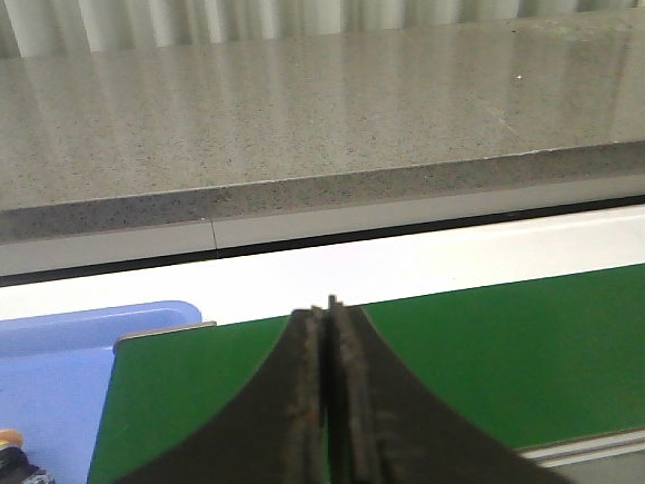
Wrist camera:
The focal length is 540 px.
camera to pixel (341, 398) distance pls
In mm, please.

92 mm

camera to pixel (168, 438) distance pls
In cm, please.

36.1 cm

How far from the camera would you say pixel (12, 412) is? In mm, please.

467 mm

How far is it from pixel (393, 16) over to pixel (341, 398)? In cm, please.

105.0 cm

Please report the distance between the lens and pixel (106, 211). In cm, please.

57.5 cm

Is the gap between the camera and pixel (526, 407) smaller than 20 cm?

no

